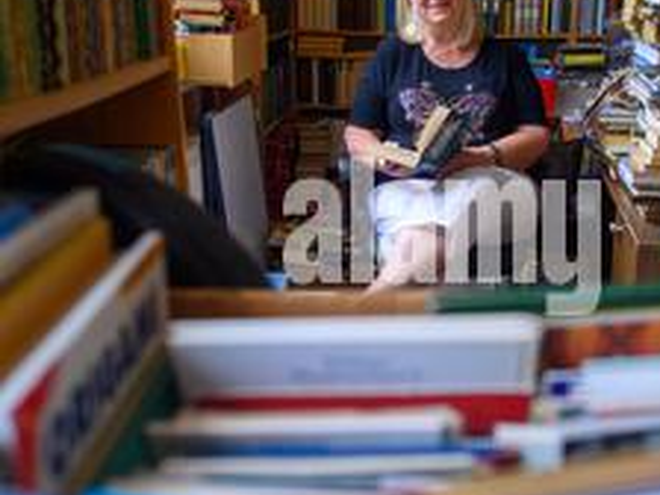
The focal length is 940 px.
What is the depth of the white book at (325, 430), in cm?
59.6
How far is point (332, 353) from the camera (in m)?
0.640
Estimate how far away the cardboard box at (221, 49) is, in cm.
218.0
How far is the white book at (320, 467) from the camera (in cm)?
57.4
